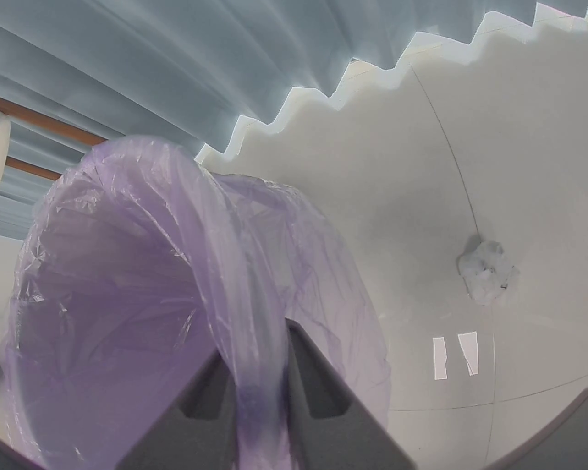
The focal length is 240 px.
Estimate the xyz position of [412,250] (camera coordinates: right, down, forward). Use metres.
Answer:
(0.234, 0.034, 0.451)

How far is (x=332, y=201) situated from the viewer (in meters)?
0.551

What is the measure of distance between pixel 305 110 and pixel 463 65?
44.3 centimetres

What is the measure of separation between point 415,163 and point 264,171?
40.5cm

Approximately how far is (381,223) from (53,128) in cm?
72.5

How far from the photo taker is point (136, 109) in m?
0.550

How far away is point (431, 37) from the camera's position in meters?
0.442

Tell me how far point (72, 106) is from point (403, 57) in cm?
93.5

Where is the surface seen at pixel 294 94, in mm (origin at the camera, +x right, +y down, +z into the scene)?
(11, -433, 658)

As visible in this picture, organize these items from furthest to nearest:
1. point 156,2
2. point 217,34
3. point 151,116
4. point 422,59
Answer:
1. point 151,116
2. point 422,59
3. point 217,34
4. point 156,2

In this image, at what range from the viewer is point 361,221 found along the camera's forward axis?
51.0 centimetres

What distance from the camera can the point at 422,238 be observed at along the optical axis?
17.53 inches

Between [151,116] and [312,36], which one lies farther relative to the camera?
[151,116]

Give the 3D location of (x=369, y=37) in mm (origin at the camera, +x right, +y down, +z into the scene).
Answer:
(186, -437, 419)

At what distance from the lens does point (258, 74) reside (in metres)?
0.530

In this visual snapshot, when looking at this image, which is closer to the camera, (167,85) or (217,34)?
(217,34)

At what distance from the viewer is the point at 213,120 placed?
0.657 metres

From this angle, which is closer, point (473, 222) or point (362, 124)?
point (473, 222)

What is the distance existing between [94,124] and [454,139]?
0.964 metres

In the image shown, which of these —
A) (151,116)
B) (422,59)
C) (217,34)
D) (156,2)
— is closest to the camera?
(156,2)

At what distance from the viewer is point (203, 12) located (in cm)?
34.6

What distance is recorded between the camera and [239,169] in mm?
723

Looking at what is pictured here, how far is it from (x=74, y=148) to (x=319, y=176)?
0.875 m
